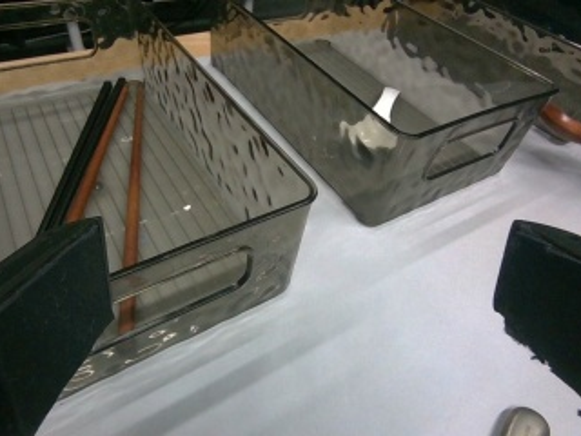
Can you tell how much farther the camera is from point column 82, row 197 than from point column 193, row 260?
[A] 2.4 cm
[B] 8.9 cm
[C] 3.7 cm
[D] 5.7 cm
[B]
Next: depth of point column 144, row 209 minus depth of point column 525, row 409.
[A] 5.0 cm
[B] 8.2 cm
[C] 13.3 cm
[A]
How far into the scene is point column 167, row 168, counting from the camera?
[A] 134.1 cm
[B] 61.6 cm
[C] 28.2 cm
[C]
Quick one: depth of point column 460, row 131?
[A] 24.5 cm
[B] 40.9 cm
[A]
does the camera sit more than 20 cm from point column 51, row 126
[A] No
[B] Yes
[B]
Point column 51, row 126 to point column 525, row 409, how far?
[A] 36.0 cm
[B] 61.7 cm
[A]
Can you estimate how far point column 460, row 131 is from point column 193, row 260?
[A] 18.1 cm
[B] 12.6 cm
[C] 26.2 cm
[D] 37.8 cm
[A]
